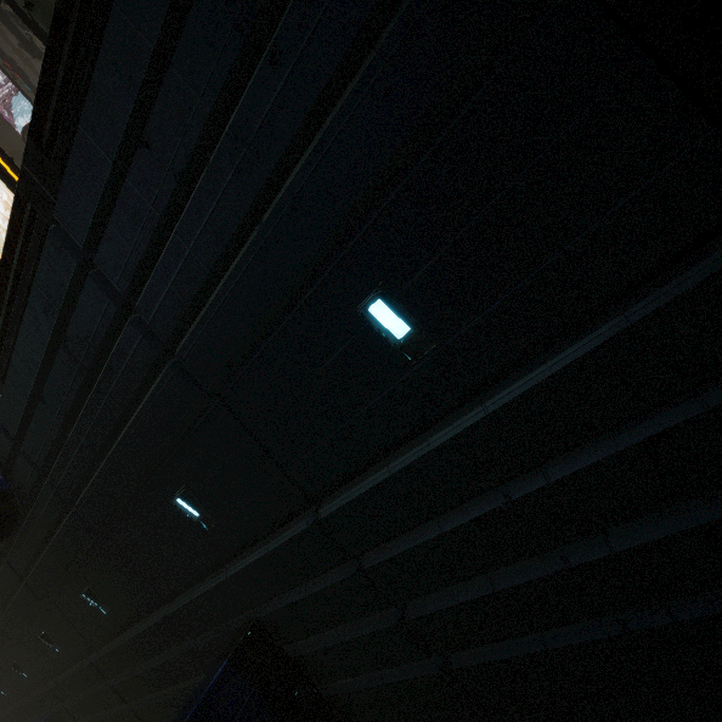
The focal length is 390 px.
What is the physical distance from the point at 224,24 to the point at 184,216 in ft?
6.63

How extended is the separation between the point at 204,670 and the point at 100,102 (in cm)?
1109

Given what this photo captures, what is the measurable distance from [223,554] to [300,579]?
197cm

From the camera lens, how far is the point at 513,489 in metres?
4.34

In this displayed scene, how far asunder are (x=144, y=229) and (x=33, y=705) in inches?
940

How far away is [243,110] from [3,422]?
9401mm

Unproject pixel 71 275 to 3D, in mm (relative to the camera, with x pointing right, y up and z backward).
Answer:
(-4568, 1353, -6019)

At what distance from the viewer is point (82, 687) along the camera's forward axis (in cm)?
1342

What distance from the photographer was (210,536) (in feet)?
24.2

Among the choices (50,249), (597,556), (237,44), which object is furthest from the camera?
(50,249)

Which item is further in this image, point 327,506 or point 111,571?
point 111,571

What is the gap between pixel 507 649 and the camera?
519cm

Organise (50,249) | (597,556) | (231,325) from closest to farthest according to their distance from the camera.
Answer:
(597,556) → (231,325) → (50,249)

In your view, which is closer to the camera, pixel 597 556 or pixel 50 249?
pixel 597 556

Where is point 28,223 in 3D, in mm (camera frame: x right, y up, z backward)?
(-5899, 2449, -6744)

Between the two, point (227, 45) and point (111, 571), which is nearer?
point (227, 45)

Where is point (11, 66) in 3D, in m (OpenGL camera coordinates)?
(-18.48, 15.57, -19.85)

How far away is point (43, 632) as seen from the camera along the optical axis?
1378cm

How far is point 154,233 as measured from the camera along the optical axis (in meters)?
5.06

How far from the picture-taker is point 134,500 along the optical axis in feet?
26.5

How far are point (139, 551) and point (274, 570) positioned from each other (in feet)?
13.8

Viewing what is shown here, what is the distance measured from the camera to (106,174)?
5.00 m

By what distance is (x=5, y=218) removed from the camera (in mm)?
25311
